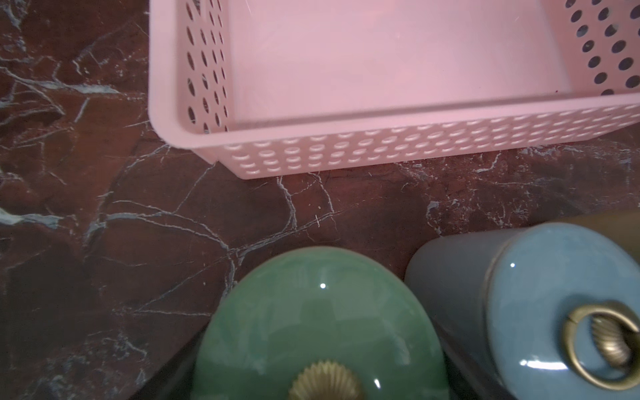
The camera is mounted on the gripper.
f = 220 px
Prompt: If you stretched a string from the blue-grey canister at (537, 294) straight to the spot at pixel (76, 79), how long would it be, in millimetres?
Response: ~329 millimetres

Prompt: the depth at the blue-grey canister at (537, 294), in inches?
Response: ~3.4 inches

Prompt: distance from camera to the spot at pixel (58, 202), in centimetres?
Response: ~16.8 centimetres

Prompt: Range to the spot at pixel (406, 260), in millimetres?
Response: ~176 millimetres

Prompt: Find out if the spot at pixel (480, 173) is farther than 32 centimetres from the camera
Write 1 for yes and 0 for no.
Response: 0

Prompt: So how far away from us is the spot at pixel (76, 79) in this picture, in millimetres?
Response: ~187 millimetres

